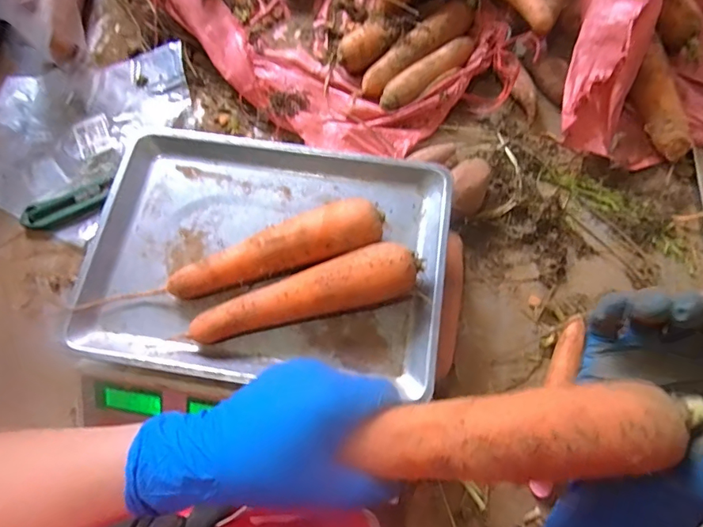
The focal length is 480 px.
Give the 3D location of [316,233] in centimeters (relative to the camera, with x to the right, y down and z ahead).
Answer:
(-3.2, -2.7, 42.9)

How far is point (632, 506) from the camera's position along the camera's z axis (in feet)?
0.802

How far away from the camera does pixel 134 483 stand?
0.228 metres

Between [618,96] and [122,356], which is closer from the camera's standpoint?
[122,356]

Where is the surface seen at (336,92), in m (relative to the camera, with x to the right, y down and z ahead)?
(-0.019, -0.222, 0.623)

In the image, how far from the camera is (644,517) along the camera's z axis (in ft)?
0.795

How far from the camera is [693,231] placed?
564mm

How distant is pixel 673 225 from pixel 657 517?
0.423 m

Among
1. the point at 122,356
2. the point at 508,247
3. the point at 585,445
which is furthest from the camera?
the point at 508,247

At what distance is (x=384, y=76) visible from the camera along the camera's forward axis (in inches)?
24.40

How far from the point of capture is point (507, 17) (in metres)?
0.641

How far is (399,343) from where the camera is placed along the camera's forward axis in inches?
17.20

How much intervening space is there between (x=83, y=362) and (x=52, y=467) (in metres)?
0.230

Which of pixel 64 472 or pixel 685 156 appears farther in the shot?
pixel 685 156

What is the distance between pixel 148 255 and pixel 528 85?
0.492 metres

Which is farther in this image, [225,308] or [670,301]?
[225,308]

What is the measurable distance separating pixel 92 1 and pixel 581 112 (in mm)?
700

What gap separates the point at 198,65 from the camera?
653mm

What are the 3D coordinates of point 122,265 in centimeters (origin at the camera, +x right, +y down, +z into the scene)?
(-22.4, 0.2, 46.8)

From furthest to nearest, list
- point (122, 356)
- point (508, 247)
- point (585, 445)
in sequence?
1. point (508, 247)
2. point (122, 356)
3. point (585, 445)

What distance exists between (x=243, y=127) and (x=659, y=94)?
1.707 feet

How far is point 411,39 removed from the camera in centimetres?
62.5

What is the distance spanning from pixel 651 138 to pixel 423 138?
274mm
